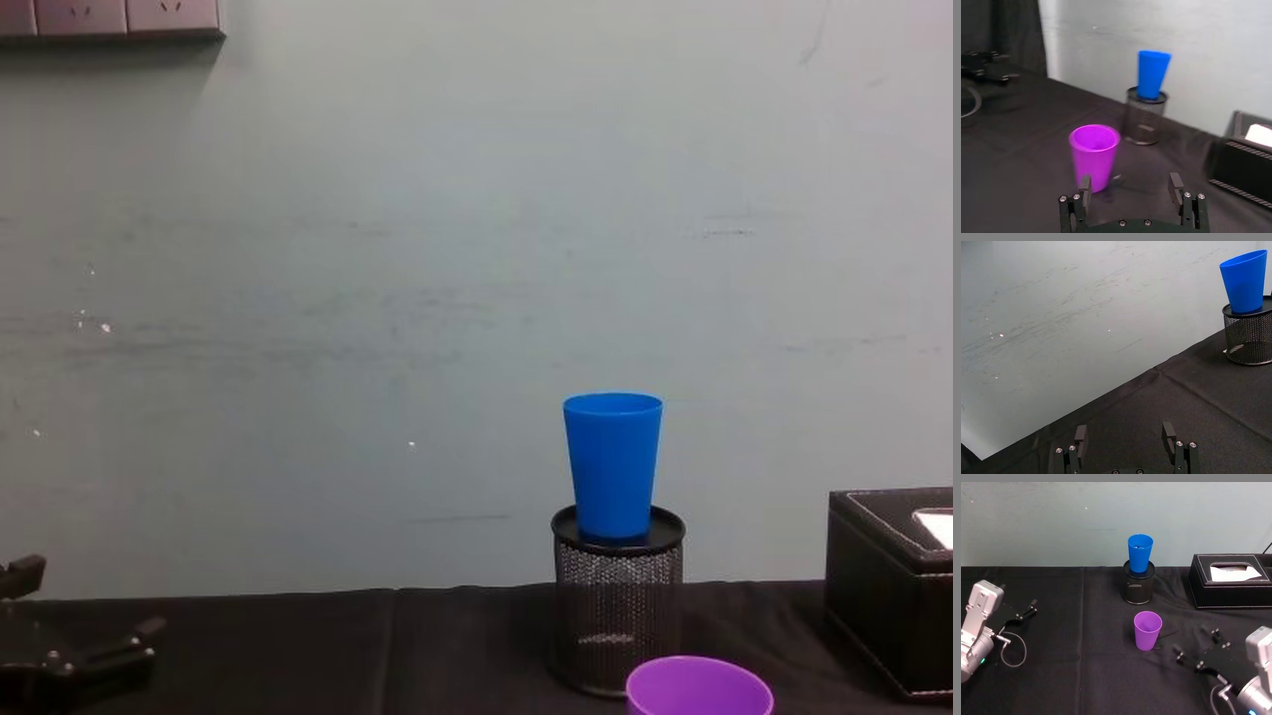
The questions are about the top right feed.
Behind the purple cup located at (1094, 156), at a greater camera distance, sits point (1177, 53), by 0.50m.
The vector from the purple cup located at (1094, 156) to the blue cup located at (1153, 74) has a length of 0.19m.
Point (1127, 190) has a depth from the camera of 0.28m.
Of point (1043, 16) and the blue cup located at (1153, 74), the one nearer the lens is the blue cup located at (1153, 74).
